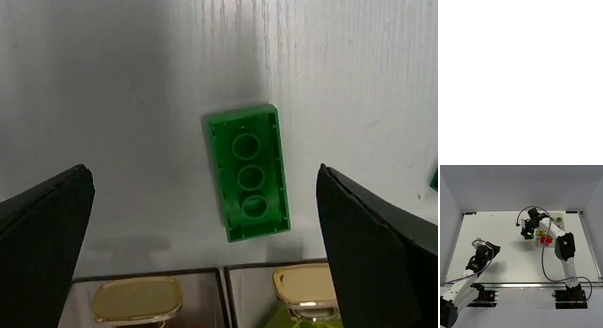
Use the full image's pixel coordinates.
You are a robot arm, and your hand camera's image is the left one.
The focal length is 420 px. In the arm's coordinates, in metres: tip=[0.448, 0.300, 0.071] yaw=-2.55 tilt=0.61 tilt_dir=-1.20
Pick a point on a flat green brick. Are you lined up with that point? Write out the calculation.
Flat green brick: at (248, 172)
Going straight down, the gripper lands at: (192, 132)
Error right in the picture: about 0.025 m
Error up in the picture: about -0.020 m
Picture right, in the arm's axes = (cos(yaw), sin(yaw)) = (cos(-2.55), sin(-2.55)) = (-0.830, -0.558)
Picture up, in the arm's axes = (-sin(yaw), cos(yaw)) = (0.558, -0.830)
Move = error right * picture right + error up * picture up = 0.025 * (-0.830, -0.558) + (-0.020) * (0.558, -0.830) = (-0.032, 0.003) m
New position = tip + move = (0.448, 0.300) + (-0.032, 0.003) = (0.416, 0.303) m
Length of the move = sqrt((-0.032)^2 + 0.003^2) = 0.032 m
Lined up (within 0.02 m)? 0.032 >= 0.02, so no
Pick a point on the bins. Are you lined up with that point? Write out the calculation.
Bins: at (223, 293)
Going straight down, the gripper lands at: (192, 132)
Error right in the picture: about 0.013 m
Error up in the picture: about -0.080 m
Picture right, in the arm's axes = (cos(yaw), sin(yaw)) = (cos(-2.55), sin(-2.55)) = (-0.830, -0.558)
Picture up, in the arm's axes = (-sin(yaw), cos(yaw)) = (0.558, -0.830)
Move = error right * picture right + error up * picture up = 0.013 * (-0.830, -0.558) + (-0.080) * (0.558, -0.830) = (-0.055, 0.059) m
New position = tip + move = (0.448, 0.300) + (-0.055, 0.059) = (0.393, 0.359) m
Length of the move = sqrt((-0.055)^2 + 0.059^2) = 0.081 m
Lined up (within 0.02 m)? 0.081 >= 0.02, so no
